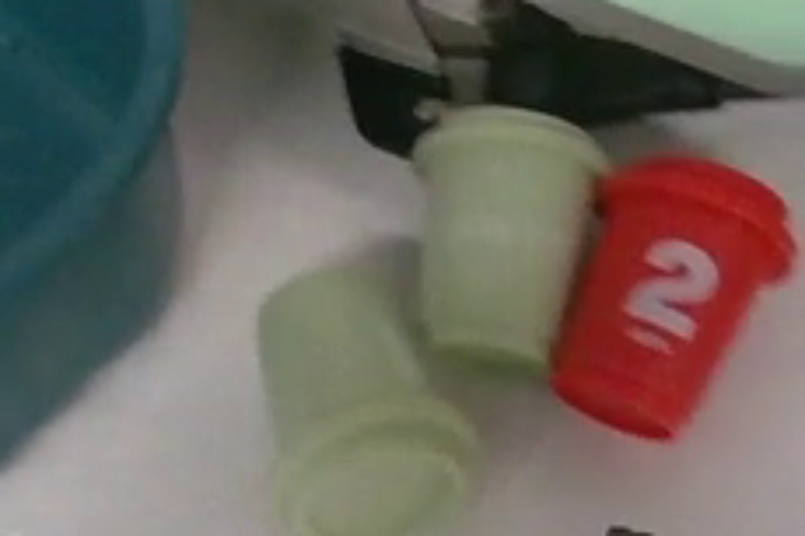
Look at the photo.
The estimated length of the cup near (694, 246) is 4.8 centimeters.
